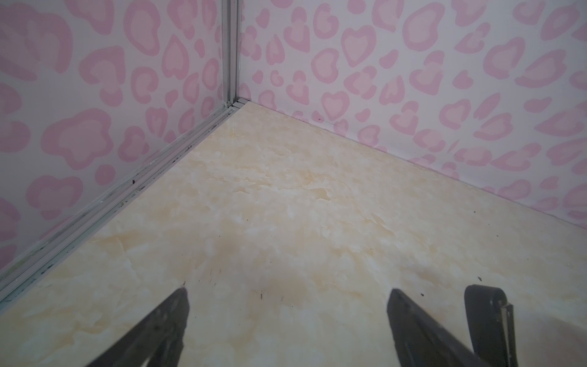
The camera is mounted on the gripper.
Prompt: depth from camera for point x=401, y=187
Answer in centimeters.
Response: Approximately 45.4 centimeters.

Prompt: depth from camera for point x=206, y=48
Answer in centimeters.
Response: Approximately 47.2 centimeters.

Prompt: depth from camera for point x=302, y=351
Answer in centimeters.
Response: Approximately 22.8 centimeters.

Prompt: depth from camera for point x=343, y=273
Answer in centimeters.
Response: Approximately 29.6 centimeters.

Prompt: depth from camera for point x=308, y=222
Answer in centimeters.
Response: Approximately 34.5 centimeters.

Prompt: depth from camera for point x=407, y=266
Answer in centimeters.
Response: Approximately 32.5 centimeters.

